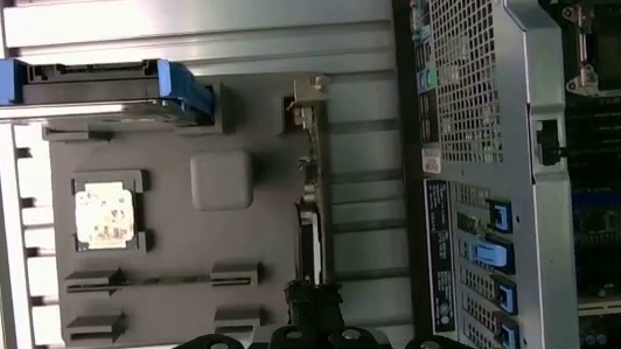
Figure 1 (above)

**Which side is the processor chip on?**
left

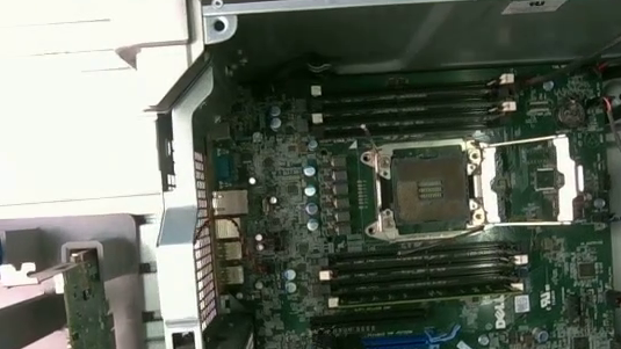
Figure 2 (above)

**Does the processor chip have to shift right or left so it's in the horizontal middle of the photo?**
left

